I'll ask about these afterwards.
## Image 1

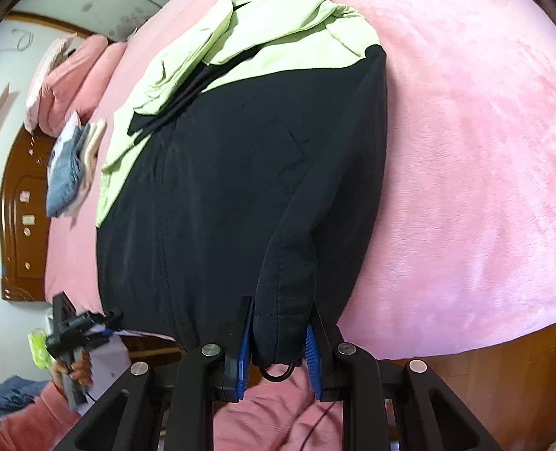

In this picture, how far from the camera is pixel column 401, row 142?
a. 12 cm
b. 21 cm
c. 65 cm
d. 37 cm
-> b. 21 cm
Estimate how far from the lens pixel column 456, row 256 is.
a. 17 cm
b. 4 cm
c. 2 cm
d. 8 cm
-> a. 17 cm
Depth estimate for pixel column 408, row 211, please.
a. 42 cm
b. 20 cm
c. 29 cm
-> b. 20 cm
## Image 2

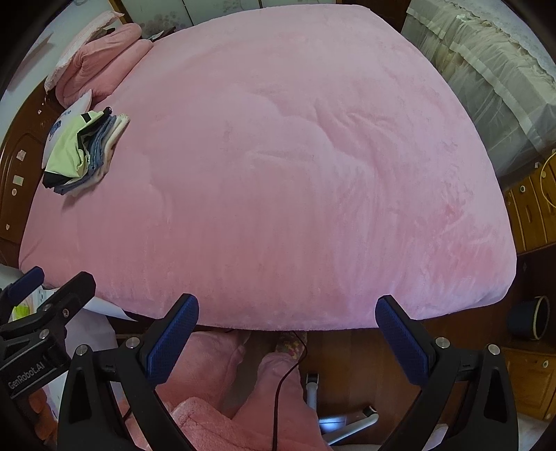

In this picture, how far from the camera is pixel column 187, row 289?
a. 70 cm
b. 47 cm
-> b. 47 cm
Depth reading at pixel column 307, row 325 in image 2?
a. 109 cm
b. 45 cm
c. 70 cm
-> b. 45 cm
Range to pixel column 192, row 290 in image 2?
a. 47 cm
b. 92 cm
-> a. 47 cm
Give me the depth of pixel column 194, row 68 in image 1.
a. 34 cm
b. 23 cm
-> a. 34 cm
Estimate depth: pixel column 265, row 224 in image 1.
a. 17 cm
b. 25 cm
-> b. 25 cm
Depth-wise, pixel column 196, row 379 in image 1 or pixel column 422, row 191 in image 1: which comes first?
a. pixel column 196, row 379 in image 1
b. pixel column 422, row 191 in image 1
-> a. pixel column 196, row 379 in image 1
